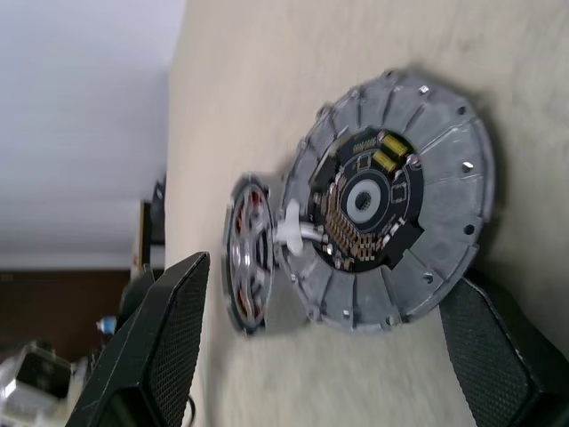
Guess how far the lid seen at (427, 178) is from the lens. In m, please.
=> I'd estimate 0.095 m.
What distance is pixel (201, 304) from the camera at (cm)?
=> Its depth is about 9.5 cm.
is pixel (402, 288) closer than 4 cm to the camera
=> Nope
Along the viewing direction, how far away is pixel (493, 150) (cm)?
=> Maybe 8.9 cm.
